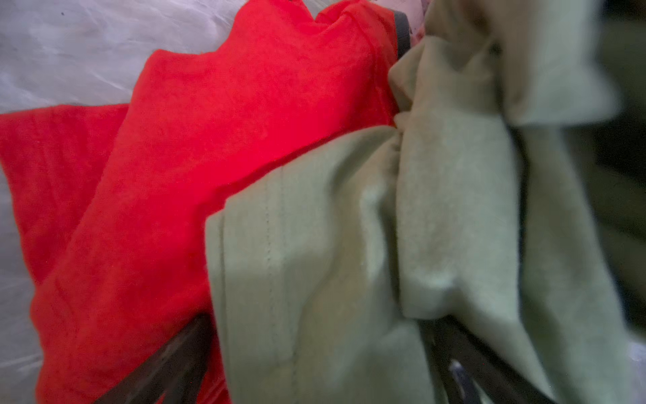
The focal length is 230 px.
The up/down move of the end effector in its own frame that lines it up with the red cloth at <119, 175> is 5.2 cm up.
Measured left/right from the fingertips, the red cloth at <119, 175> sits 8.6 cm left.
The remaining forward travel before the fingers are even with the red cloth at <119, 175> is 3.1 cm.
